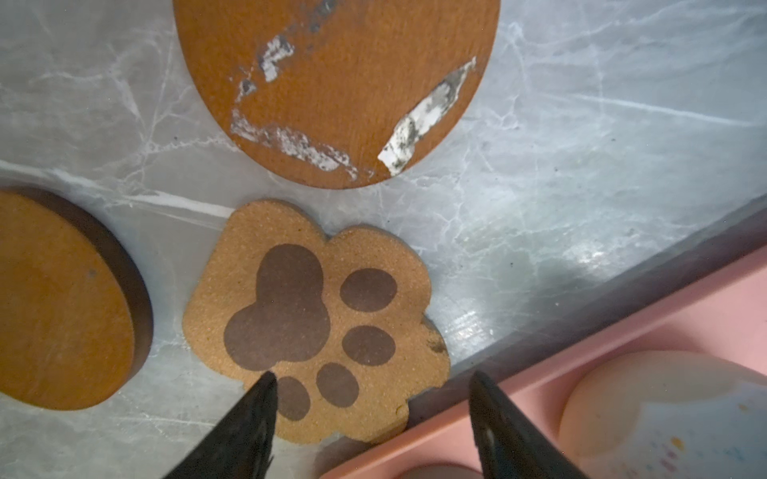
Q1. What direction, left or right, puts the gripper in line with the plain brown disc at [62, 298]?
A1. left

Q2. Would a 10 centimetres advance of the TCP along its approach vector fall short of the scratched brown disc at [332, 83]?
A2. no

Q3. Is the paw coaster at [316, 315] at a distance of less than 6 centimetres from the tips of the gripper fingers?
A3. yes

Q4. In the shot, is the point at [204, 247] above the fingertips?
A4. yes

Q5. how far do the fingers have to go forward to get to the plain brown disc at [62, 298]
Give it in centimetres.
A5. 3.9 centimetres

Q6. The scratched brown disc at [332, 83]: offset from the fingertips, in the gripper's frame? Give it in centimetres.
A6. left by 1.3 centimetres / up by 9.0 centimetres / forward by 4.5 centimetres

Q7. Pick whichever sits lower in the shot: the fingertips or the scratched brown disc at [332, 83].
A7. the fingertips

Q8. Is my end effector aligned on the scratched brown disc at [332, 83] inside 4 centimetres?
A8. no

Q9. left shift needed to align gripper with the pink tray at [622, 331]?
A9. no

